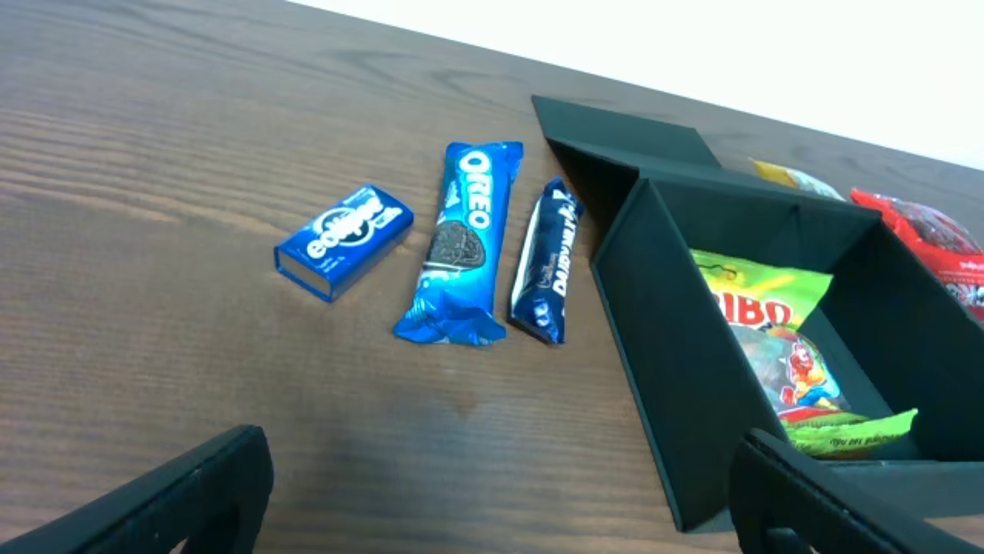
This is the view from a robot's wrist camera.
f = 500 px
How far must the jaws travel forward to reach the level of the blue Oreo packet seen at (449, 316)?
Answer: 5.9in in the pointing direction.
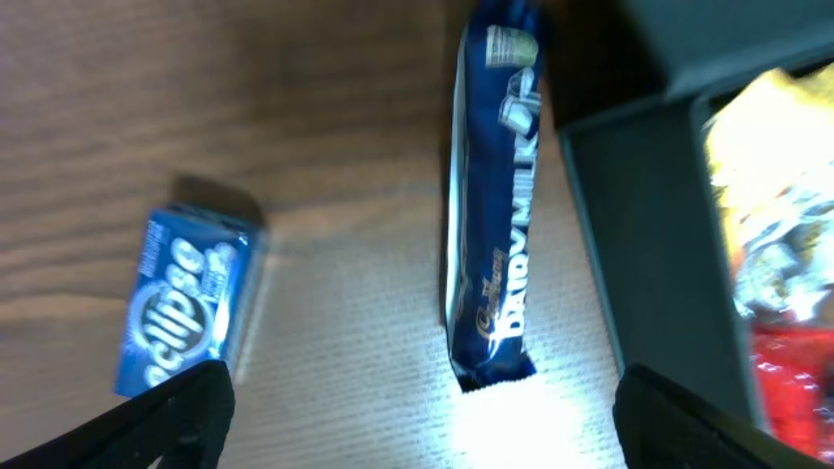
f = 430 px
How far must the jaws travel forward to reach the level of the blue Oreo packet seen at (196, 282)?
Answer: 2.4in in the pointing direction.
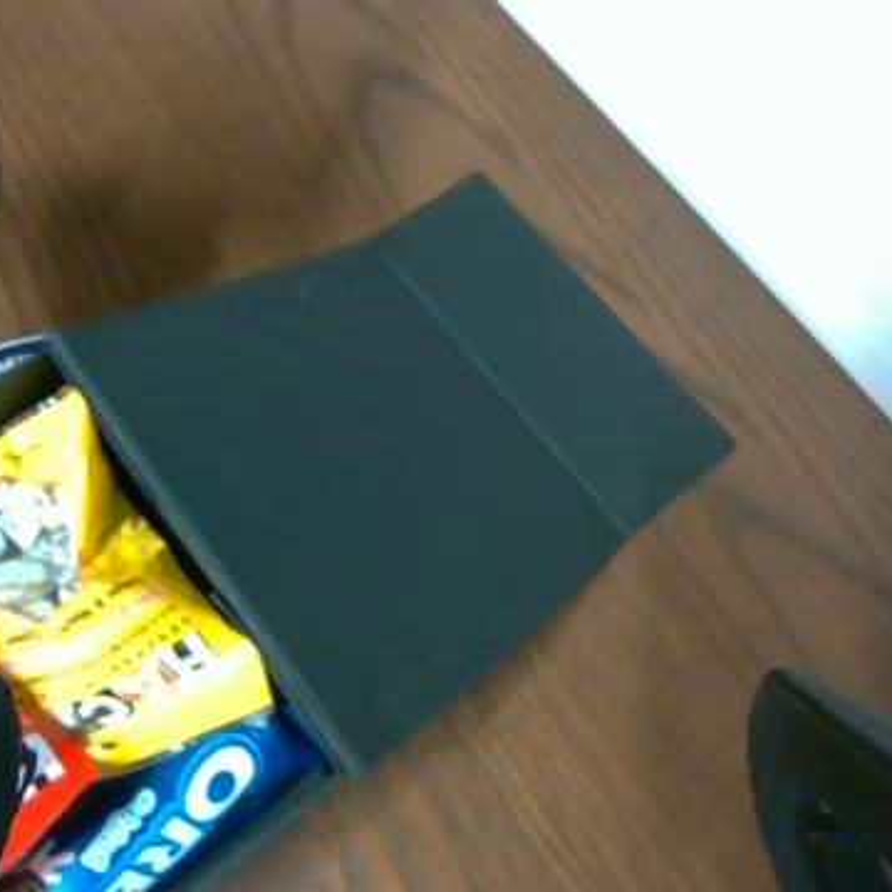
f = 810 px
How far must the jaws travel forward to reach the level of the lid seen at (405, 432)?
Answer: 10.3in in the pointing direction.
